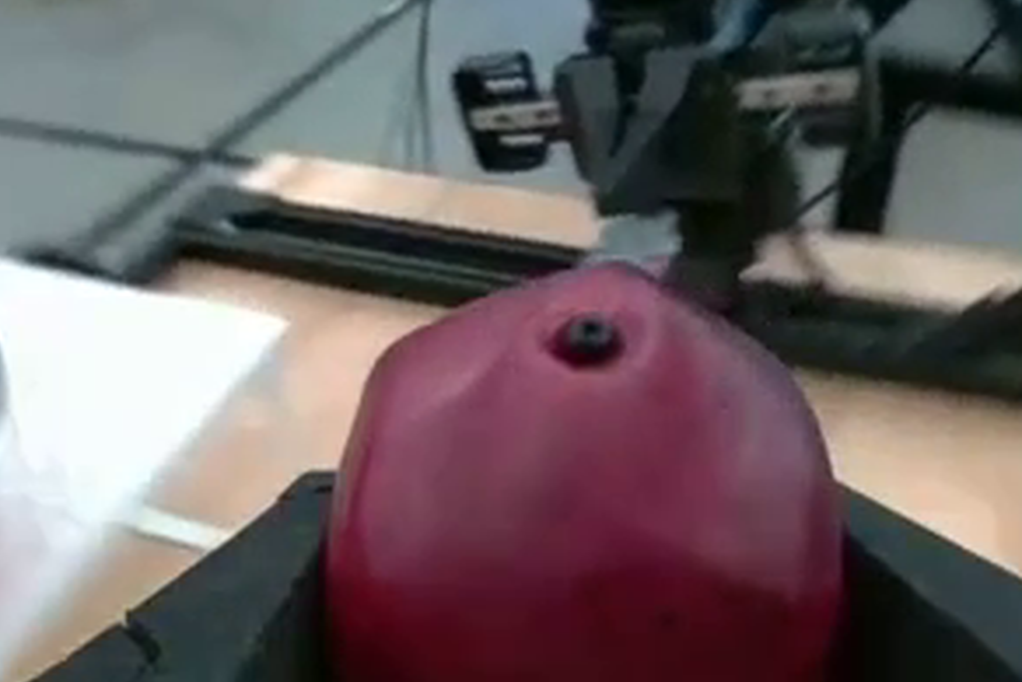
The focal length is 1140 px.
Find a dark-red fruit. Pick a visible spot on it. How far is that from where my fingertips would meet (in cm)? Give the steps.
Where the fingertips would meet: at (572, 521), depth ~ 11.0 cm
Dark-red fruit: at (582, 554), depth ~ 8.2 cm
Ahead = object depth - fingertip depth = 8.2 - 11.0 = -2.8 cm
Right of the fingertips ~ -0.2 cm
Down from the fingertips ~ -0.2 cm
Total distance = sqrt(ahead**2 + right**2 + down**2) = sqrt((-2.8)**2 + (-0.2)**2 + (-0.2)**2) = 2.8 cm
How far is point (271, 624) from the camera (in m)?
0.074
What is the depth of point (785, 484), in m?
0.086
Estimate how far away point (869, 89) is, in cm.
45.5
